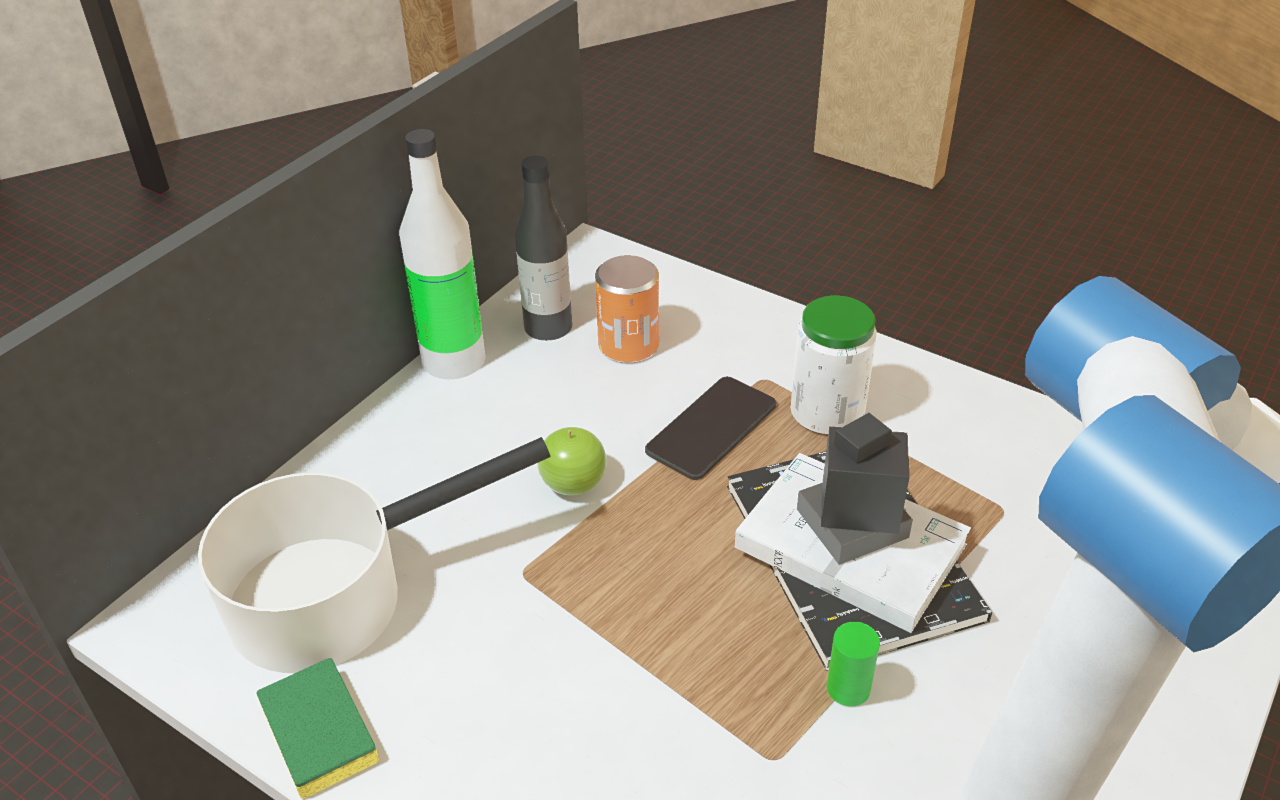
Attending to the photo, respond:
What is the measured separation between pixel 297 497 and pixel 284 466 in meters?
0.138

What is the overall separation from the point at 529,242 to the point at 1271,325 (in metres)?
2.311

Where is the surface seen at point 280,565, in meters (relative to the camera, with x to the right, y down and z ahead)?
(-0.360, 0.166, 1.222)

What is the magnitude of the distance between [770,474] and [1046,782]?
674 mm

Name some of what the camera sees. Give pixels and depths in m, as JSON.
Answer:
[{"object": "phone", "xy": [710, 427], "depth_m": 1.355}, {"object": "box", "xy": [865, 487], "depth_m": 1.118}]

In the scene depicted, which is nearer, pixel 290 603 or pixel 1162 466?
pixel 1162 466

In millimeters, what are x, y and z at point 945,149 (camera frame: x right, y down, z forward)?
(858, -704, 3426)

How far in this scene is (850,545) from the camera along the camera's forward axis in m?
1.150

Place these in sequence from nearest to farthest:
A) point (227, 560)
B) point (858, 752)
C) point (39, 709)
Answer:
point (858, 752), point (227, 560), point (39, 709)

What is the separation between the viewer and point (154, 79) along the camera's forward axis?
11.778 ft

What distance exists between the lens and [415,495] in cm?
115.8

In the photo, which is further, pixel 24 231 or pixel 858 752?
pixel 24 231

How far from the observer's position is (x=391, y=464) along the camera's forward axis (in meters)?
1.333

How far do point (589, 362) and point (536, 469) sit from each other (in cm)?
18.6

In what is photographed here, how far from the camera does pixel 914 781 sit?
3.410ft

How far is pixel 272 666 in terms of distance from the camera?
112.7cm

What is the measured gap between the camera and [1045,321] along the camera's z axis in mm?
725

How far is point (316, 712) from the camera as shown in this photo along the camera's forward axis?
42.08 inches
